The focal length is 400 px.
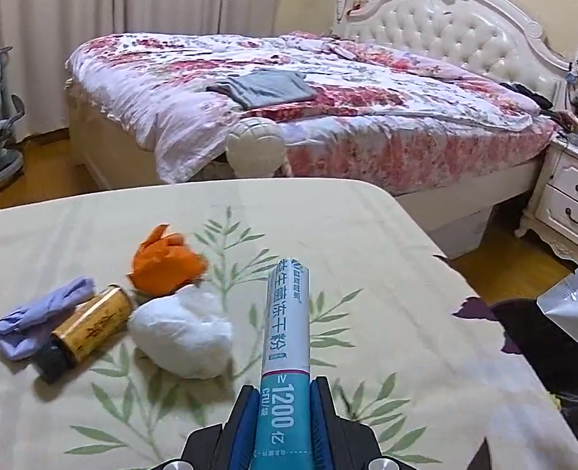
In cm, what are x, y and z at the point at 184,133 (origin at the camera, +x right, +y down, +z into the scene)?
(-17.7, -18.0, 64.9)

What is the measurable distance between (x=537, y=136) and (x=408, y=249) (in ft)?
4.886

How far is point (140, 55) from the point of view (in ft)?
4.635

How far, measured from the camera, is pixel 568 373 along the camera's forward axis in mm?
390

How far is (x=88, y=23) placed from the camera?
215.4 centimetres

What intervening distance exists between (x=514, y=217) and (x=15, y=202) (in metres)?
2.556

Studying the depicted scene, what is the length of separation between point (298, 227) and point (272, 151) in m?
0.283

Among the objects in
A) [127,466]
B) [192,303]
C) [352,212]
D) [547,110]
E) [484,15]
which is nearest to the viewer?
[127,466]

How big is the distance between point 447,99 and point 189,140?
0.915 meters

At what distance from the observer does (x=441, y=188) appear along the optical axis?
42.49 inches

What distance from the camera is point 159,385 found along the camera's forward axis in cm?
18.8

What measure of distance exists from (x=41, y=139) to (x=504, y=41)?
3.025m

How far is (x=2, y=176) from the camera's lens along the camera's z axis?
69.20 inches

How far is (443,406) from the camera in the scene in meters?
0.195

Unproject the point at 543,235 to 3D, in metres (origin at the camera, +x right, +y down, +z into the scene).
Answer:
(1.245, -0.045, 1.651)

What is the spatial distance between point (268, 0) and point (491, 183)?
255.6 cm

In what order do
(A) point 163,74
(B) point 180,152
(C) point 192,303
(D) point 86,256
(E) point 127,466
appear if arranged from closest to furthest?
(E) point 127,466 < (C) point 192,303 < (D) point 86,256 < (B) point 180,152 < (A) point 163,74

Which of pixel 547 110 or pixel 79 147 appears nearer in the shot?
pixel 547 110

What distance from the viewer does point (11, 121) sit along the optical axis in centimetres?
176.7

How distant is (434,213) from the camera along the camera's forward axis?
3.744 feet

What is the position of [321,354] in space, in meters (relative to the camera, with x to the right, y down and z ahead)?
(0.019, 0.069, 0.220)

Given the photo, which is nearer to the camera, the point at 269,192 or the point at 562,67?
the point at 269,192

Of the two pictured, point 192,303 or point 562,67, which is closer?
point 192,303
